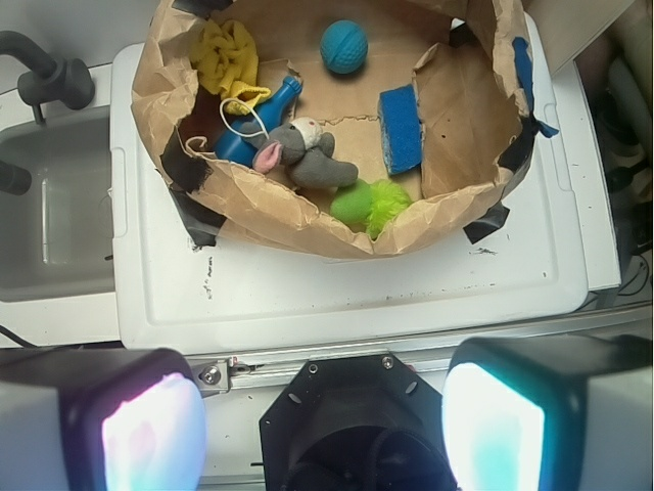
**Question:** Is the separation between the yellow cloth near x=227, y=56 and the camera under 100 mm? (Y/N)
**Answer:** N.

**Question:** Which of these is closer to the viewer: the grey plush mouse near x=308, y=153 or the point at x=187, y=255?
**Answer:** Between the grey plush mouse near x=308, y=153 and the point at x=187, y=255, the lens is nearest to the grey plush mouse near x=308, y=153.

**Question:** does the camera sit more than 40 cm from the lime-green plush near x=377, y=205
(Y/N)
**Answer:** N.

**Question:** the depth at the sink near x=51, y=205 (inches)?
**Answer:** From where the picture was taken, the sink near x=51, y=205 is about 14.7 in away.

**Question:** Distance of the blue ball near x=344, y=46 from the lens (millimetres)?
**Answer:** In this image, the depth of the blue ball near x=344, y=46 is roughly 260 mm.

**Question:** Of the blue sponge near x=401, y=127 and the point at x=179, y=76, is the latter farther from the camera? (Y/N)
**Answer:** N.

